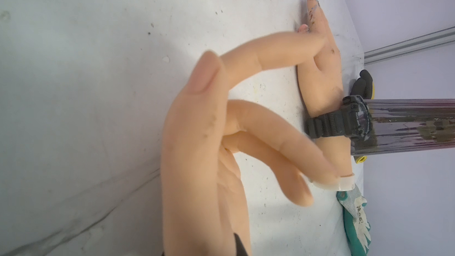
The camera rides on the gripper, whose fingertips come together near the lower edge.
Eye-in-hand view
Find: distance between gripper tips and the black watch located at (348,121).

approximately 219 millimetres

